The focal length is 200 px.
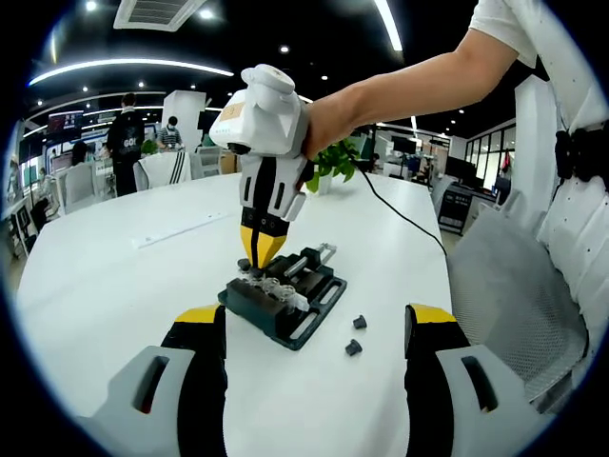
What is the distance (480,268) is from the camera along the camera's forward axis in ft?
0.87

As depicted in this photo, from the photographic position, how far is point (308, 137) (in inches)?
7.51

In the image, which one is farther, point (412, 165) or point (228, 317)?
point (412, 165)

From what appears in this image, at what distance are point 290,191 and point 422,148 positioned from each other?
6.76 m

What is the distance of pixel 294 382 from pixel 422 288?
0.27 metres

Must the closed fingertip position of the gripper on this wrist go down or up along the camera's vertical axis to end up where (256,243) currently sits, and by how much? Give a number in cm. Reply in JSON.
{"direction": "up", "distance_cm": 3.2}

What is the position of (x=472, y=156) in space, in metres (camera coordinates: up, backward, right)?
(2.026, -4.594, 5.103)

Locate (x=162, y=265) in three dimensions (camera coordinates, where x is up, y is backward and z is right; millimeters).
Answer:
(-83, -292, -278)

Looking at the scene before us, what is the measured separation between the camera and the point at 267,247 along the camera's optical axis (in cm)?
20.8

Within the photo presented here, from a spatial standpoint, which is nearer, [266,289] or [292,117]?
[292,117]

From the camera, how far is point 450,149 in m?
5.29

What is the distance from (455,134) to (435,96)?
24.306 feet

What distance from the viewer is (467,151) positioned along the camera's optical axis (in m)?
4.89

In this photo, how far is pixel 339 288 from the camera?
0.29 meters

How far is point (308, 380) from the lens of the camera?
0.510 feet

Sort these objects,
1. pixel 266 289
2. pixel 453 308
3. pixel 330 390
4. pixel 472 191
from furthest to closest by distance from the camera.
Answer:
1. pixel 472 191
2. pixel 453 308
3. pixel 266 289
4. pixel 330 390

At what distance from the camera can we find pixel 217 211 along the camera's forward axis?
574mm

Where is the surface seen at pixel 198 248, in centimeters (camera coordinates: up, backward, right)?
(-5.7, -36.8, -23.4)

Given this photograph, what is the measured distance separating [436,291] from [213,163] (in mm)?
3500

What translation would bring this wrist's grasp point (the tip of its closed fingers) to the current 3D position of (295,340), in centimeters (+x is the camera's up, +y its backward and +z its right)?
(-7.8, -8.4, -2.2)

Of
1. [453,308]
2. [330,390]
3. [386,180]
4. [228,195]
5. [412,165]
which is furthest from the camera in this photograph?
[412,165]

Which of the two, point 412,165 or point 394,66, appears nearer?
point 394,66

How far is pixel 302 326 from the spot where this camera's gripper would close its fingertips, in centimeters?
13.3

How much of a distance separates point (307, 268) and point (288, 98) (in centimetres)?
24.8

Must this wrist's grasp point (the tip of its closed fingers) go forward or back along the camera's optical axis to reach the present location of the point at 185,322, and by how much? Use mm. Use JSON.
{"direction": "back", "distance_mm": 49}

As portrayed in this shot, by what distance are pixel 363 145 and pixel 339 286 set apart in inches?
78.20

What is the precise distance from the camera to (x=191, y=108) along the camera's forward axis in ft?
13.94
